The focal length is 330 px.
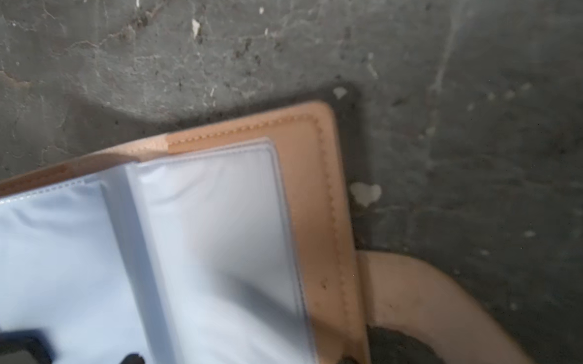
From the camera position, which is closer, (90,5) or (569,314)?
(569,314)

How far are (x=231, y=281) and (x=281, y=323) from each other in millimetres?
20

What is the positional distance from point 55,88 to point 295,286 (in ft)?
0.485

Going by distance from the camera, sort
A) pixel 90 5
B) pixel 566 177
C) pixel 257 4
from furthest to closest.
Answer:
pixel 90 5
pixel 257 4
pixel 566 177

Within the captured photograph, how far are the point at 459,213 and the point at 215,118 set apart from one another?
0.077 metres

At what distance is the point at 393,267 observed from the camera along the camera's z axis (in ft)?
0.313

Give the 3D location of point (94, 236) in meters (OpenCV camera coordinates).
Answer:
(-0.070, 0.018, 0.108)

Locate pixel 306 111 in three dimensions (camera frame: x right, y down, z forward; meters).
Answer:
(0.003, -0.017, 0.090)

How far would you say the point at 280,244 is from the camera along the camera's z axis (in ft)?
0.329

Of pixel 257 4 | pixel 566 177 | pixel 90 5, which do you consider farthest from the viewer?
pixel 90 5

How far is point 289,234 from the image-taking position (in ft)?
0.324

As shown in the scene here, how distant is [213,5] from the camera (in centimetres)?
10.6

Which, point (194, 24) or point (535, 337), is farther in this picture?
point (194, 24)

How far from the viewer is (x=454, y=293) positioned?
9.1 cm

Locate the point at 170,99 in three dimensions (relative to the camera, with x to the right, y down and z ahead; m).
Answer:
(-0.046, -0.029, 0.120)

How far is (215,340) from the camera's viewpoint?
11.9 centimetres

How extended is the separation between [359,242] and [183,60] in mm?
83

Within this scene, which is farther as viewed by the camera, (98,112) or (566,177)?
(98,112)

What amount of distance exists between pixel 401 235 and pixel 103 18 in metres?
0.136

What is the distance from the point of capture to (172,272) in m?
0.118

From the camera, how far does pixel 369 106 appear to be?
0.092 meters

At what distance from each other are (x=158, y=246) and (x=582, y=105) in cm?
12.0

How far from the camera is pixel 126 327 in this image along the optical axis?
0.393 ft
